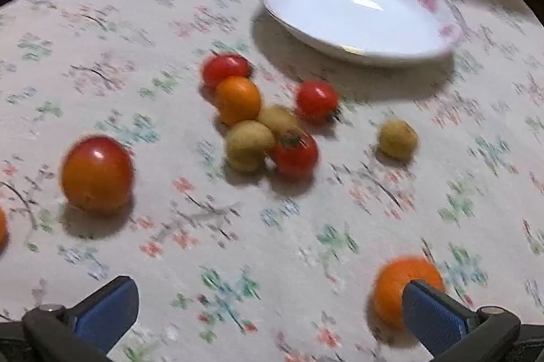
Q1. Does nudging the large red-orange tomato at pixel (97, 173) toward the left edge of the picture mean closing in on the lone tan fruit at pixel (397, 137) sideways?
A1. no

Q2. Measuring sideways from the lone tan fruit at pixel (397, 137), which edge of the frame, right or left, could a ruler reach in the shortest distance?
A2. right

